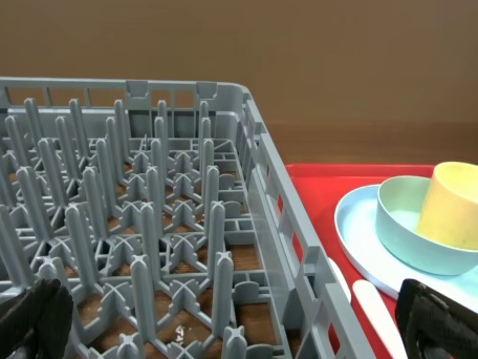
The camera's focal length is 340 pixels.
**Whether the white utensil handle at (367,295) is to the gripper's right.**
Yes

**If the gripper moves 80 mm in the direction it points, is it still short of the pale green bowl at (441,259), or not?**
Yes

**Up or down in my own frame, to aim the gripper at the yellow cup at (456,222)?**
Down

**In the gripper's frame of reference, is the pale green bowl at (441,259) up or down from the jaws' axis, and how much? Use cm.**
Down: 12.9 cm

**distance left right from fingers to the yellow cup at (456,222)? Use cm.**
Right: 19.6 cm

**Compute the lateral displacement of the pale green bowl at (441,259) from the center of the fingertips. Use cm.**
Right: 18.8 cm

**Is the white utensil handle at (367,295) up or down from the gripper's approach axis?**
Down

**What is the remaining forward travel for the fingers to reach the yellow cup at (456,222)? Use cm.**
17.9 cm

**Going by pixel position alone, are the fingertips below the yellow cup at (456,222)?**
Yes

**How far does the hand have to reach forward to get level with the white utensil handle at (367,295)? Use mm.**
153 mm

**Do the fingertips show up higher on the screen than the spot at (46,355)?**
Yes

